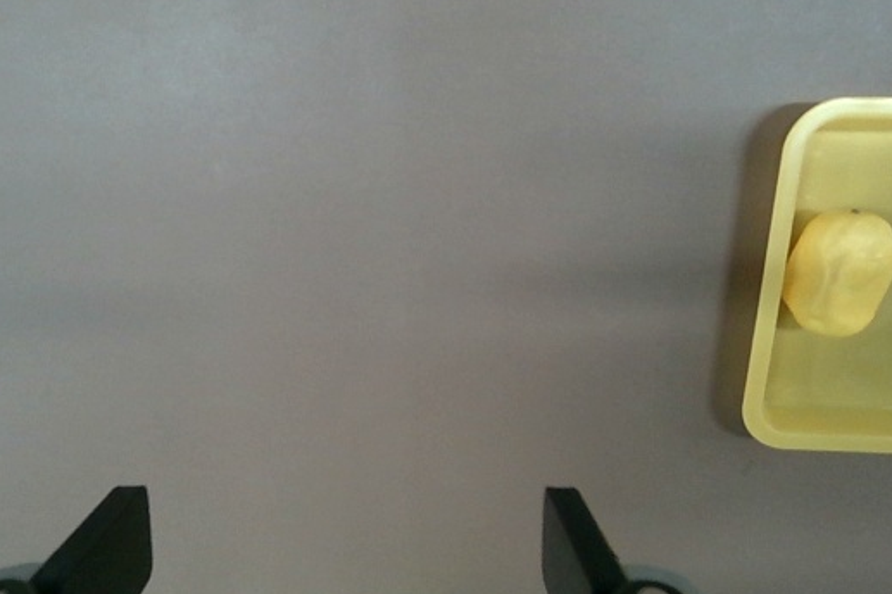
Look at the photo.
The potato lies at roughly 44.4 cm from the camera.
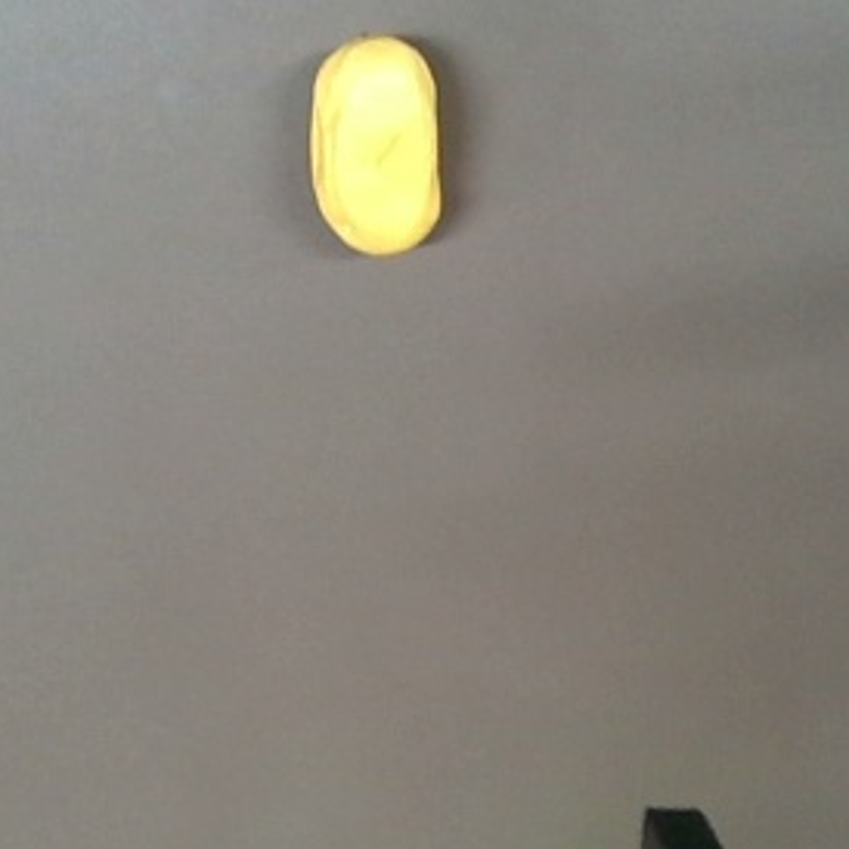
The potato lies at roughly 49.8 cm from the camera.
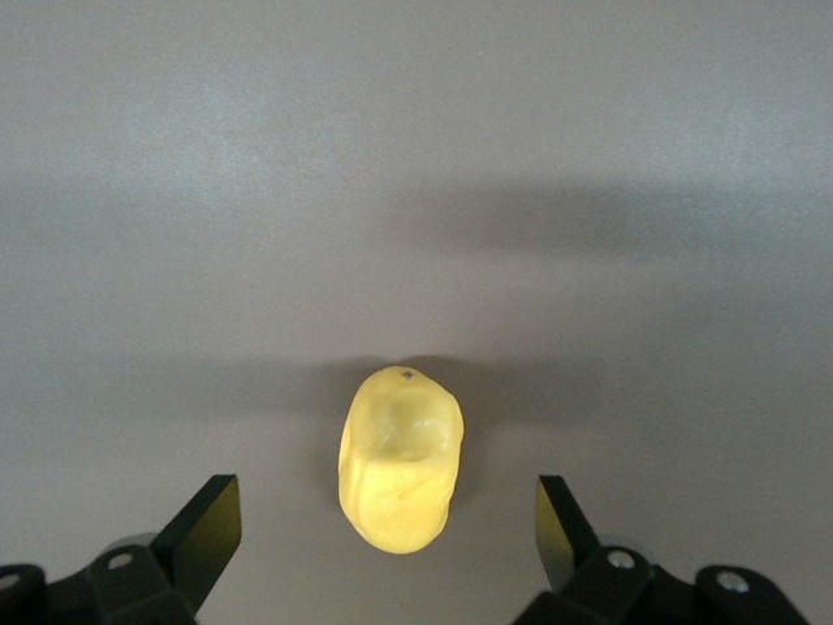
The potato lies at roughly 21.5 cm from the camera.
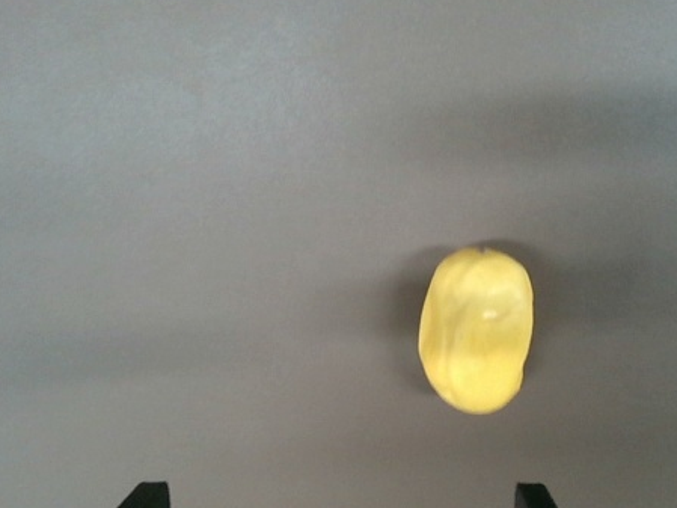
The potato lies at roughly 28.8 cm from the camera.
